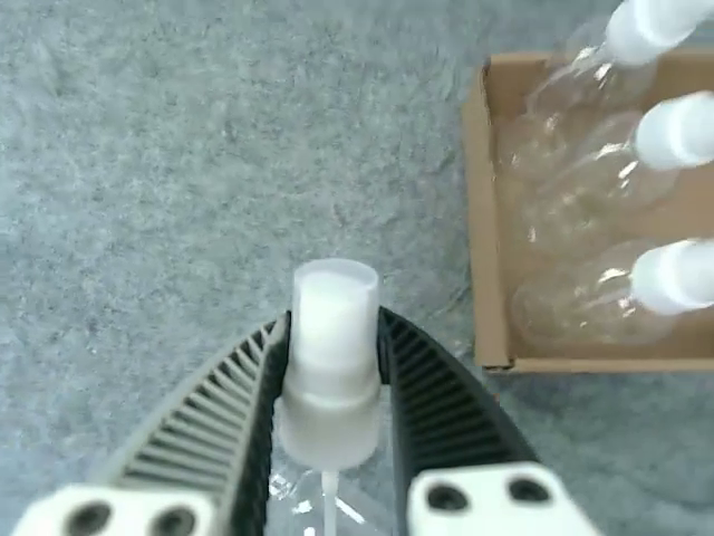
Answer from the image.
From this vantage point, how far off is pixel (449, 369)? No need to be exact. Spell it out.
Answer: one hundred ten millimetres
Is pixel (668, 389) located more distant from the camera compared to pixel (228, 391)? Return a boolean.
Answer: true
Determine whether pixel (297, 229) is located at a distance greater than 590 millimetres from the camera. Return a boolean.
Answer: false
